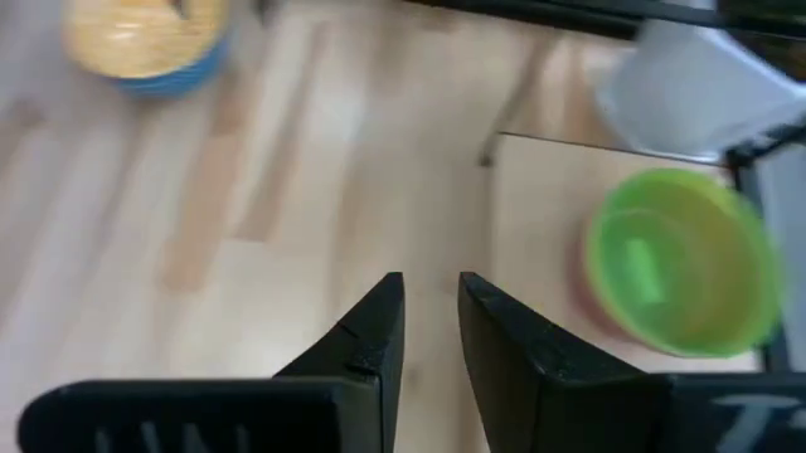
Imagine sliding the white pot at (x=693, y=96) to where the green bowl at (x=681, y=269) is: how far left/right, up/down and forward/back does it go, by the camera's axes? In inches, please. -> left by 1.1, then down by 4.9, then back by 1.1
Compared with 2 inches, is the green bowl at (x=681, y=269) narrower? Yes or no? -> no
